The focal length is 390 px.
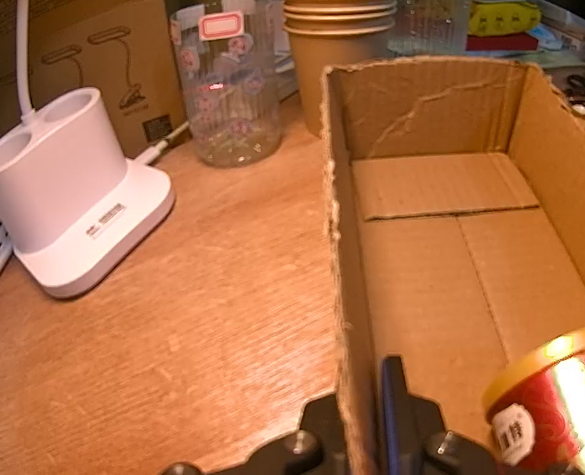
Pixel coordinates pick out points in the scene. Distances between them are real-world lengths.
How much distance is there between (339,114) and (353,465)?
6.77 inches

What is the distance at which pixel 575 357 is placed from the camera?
75mm

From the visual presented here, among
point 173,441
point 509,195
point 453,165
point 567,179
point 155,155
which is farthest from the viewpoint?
point 155,155

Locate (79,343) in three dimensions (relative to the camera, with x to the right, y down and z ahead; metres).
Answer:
(-0.110, 0.049, 0.168)

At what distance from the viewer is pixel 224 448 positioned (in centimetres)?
12.7

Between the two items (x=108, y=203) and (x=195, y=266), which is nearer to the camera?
(x=195, y=266)

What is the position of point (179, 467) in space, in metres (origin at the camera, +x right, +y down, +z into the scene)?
(-0.027, 0.048, 0.070)

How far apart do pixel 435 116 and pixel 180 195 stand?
164mm

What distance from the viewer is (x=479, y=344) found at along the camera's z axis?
139mm

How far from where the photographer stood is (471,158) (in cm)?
22.2

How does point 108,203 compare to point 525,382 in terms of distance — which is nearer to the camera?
point 525,382

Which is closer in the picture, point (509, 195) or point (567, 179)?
point (567, 179)

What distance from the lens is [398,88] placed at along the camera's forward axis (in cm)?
20.2

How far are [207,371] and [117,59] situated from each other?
21.3 centimetres

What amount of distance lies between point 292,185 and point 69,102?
0.161 m

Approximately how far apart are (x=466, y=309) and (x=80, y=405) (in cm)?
17.9

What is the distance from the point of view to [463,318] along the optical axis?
0.490 feet

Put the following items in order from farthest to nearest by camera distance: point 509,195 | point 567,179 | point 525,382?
1. point 509,195
2. point 567,179
3. point 525,382

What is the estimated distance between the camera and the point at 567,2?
21.19 inches

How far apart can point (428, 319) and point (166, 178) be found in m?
0.175

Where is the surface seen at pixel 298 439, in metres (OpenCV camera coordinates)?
(0.000, 0.045, 0.078)

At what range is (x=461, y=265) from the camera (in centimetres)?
16.9

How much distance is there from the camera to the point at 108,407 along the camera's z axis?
0.143m
